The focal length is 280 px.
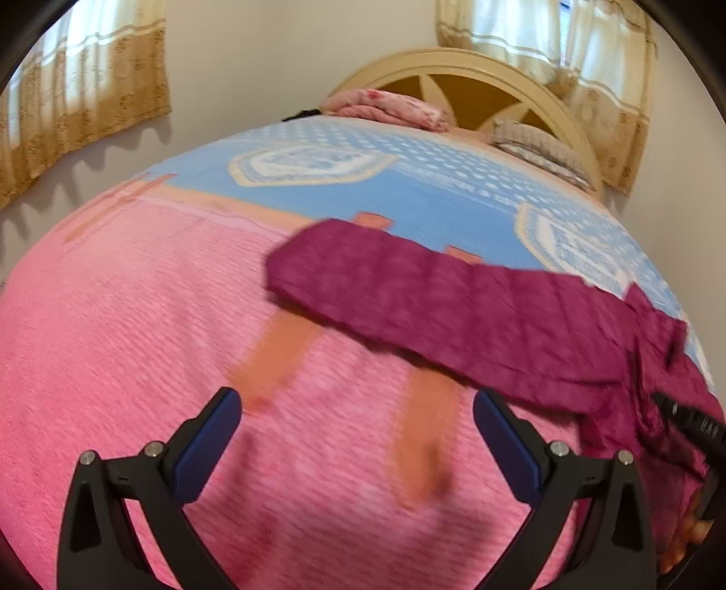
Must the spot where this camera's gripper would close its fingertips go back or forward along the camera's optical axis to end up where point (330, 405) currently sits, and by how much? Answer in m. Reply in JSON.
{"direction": "forward", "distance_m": 0.027}

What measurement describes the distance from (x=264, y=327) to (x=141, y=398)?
0.349 feet

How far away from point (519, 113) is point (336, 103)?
1022 millimetres

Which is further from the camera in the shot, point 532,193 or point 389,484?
point 532,193

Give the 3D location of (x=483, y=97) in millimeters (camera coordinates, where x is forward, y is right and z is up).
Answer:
(1089, 722, 1191)

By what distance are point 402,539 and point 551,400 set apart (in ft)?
0.437

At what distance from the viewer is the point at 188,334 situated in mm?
180

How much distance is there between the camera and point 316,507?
11.5 centimetres

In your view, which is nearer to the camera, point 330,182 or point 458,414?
point 458,414

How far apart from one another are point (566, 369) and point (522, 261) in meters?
0.187

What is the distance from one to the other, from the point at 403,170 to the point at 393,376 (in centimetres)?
44.0

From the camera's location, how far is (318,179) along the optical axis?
1.309 feet

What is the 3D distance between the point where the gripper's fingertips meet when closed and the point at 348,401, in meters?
0.037

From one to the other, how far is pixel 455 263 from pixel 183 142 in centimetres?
172.0

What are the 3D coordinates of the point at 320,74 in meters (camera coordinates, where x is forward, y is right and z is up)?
(1.328, -0.229, 1.546)

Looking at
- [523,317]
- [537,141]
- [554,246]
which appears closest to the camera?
[523,317]

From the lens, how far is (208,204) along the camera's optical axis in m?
0.325

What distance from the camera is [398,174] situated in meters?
0.456

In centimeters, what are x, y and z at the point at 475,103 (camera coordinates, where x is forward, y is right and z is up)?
(113.6, 68.1, 116.3)

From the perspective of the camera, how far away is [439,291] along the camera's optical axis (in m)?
0.213

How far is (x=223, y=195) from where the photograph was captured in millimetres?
343

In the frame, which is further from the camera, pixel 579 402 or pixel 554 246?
pixel 554 246

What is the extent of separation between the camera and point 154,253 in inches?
9.53

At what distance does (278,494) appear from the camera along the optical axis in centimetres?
11.8

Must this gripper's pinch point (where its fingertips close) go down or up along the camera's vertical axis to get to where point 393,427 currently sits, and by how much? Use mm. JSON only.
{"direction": "down", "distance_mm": 35}

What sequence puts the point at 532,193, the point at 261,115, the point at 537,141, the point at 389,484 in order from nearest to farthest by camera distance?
the point at 389,484, the point at 532,193, the point at 537,141, the point at 261,115

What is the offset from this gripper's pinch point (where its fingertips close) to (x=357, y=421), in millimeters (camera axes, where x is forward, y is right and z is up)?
(21, 1, -30)
